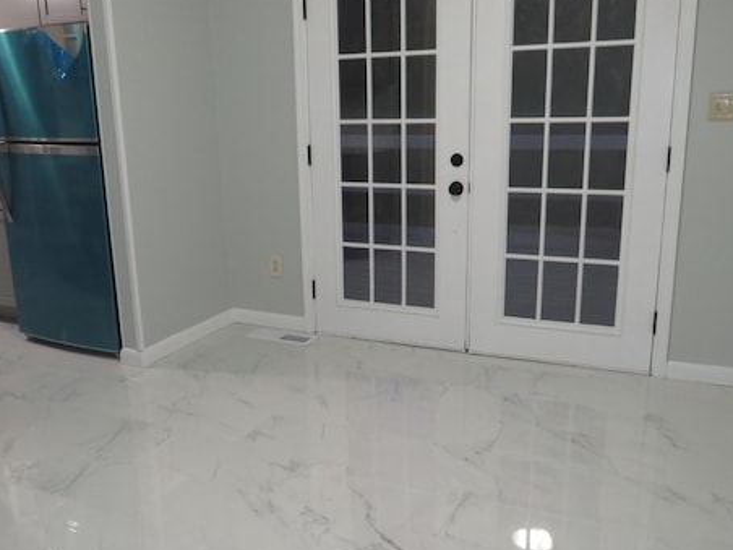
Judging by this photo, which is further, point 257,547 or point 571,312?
point 571,312

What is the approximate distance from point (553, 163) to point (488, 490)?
5.40 feet

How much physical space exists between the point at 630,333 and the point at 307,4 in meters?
2.26

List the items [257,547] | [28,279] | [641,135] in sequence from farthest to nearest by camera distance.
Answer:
1. [28,279]
2. [641,135]
3. [257,547]

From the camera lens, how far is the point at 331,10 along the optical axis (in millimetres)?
3825

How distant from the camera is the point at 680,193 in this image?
3.35m

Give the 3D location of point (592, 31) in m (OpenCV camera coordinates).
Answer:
(0.98, -1.05, 3.37)

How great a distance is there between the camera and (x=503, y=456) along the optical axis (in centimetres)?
282

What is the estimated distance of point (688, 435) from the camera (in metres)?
2.97

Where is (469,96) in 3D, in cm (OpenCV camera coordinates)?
(48, -84, 364)

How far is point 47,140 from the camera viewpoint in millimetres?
3717

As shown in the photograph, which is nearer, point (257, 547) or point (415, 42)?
point (257, 547)

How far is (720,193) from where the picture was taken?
3.29 m

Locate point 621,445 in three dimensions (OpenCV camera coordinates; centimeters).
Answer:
(97, 65, 291)

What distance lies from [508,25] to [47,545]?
2.83 meters

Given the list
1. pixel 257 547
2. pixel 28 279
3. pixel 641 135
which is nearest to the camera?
pixel 257 547

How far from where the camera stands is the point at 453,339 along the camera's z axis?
3950 millimetres

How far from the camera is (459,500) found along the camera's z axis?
8.26 ft

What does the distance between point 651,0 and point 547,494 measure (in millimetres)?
2076

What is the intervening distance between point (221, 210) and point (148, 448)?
5.79ft

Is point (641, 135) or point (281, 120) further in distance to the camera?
point (281, 120)

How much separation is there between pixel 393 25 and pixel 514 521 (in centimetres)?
241

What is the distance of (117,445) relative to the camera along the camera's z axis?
2.93 metres
